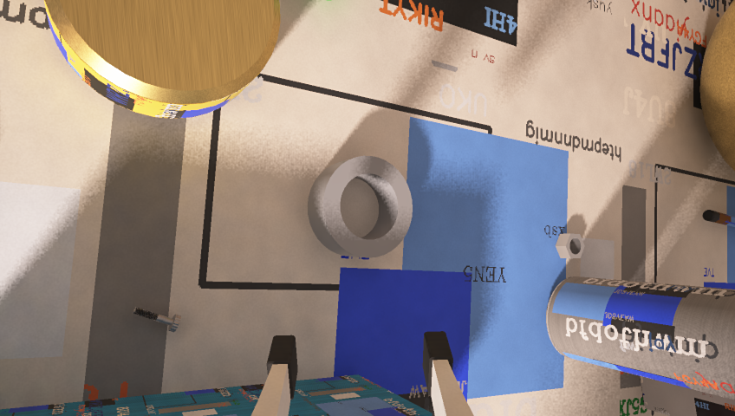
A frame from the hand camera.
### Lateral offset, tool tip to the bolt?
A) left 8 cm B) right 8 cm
A

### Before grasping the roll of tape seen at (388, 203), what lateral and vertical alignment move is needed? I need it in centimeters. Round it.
right 2 cm, up 2 cm

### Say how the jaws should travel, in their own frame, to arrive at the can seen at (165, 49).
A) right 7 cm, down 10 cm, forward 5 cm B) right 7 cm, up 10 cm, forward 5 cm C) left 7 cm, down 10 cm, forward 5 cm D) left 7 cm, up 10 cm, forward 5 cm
D

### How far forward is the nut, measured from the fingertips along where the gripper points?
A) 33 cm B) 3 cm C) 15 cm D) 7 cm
C

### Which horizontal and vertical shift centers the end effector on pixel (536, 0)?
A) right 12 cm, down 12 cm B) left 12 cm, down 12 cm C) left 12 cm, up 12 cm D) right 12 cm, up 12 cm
D

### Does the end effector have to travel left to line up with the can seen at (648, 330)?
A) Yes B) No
B

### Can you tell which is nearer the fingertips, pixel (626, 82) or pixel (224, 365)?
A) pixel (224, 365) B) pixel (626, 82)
A

